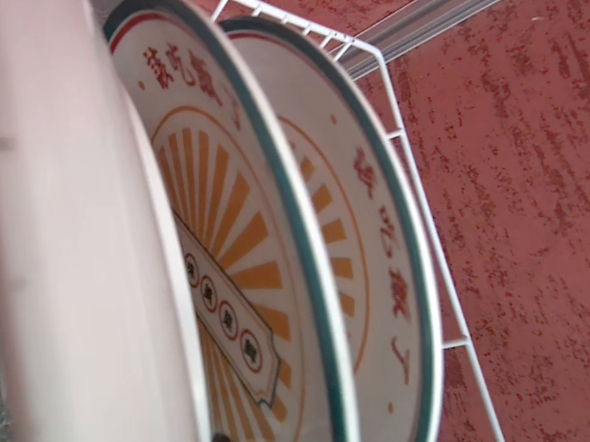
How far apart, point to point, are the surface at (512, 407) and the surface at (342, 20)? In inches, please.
15.6 inches
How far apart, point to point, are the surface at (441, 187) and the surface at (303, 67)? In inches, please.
16.7 inches
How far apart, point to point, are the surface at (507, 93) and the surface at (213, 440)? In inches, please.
20.1 inches
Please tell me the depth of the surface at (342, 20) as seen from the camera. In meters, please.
0.539 meters
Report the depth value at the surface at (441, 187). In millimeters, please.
554 millimeters
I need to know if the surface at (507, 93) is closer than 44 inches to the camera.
yes
